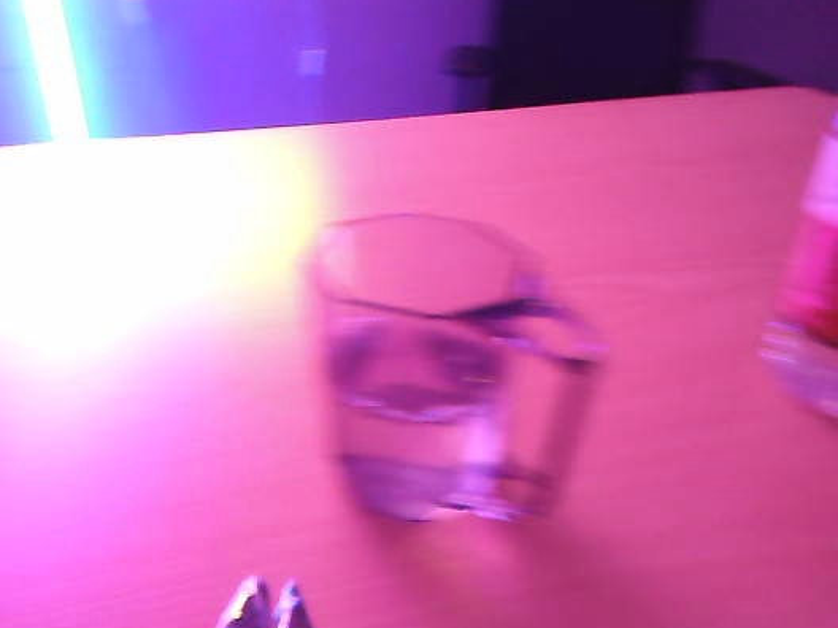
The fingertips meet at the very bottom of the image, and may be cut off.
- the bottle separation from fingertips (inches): 16.0
